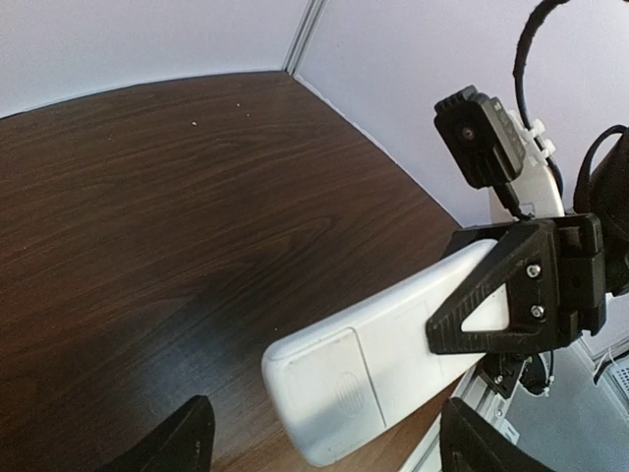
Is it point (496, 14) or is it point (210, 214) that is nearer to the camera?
point (210, 214)

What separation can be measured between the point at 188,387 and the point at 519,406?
425 millimetres

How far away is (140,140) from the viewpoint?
16.40 inches

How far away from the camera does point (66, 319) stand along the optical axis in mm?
241

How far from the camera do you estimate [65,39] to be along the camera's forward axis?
0.347 meters

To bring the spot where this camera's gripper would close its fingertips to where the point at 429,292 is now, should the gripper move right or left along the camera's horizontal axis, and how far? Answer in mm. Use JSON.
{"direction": "right", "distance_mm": 42}

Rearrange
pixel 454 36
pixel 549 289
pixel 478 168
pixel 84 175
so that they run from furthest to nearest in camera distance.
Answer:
pixel 454 36 > pixel 84 175 > pixel 478 168 > pixel 549 289

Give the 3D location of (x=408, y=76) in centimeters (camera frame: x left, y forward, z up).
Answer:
(-17.5, 60.1, 34.5)

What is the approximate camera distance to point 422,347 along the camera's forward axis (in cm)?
12.5

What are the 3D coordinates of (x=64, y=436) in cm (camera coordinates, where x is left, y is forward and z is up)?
(21.2, 18.2, -15.6)

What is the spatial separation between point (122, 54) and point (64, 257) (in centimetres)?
40.3

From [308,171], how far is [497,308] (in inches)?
16.23

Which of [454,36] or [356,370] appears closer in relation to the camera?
[356,370]

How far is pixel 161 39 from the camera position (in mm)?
484

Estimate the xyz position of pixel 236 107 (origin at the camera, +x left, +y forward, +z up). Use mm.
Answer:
(159, 559, 253)

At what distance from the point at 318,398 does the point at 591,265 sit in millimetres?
143

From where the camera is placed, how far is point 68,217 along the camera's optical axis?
300mm

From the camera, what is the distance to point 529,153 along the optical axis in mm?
152

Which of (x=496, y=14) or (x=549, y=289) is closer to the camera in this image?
(x=549, y=289)

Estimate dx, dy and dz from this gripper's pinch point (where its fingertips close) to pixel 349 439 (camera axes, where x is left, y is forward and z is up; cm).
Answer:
(-0.9, 1.6, -2.0)

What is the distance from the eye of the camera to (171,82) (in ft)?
1.771

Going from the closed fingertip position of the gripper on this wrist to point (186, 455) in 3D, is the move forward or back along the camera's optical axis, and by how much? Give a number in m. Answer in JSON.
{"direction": "back", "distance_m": 0.020}

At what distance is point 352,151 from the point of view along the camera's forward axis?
605mm

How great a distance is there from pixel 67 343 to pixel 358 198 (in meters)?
0.439

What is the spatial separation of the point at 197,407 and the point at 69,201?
0.364 m

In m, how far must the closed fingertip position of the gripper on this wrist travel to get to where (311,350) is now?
0.022

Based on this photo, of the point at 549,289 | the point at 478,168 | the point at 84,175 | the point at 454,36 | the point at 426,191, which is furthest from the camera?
the point at 426,191
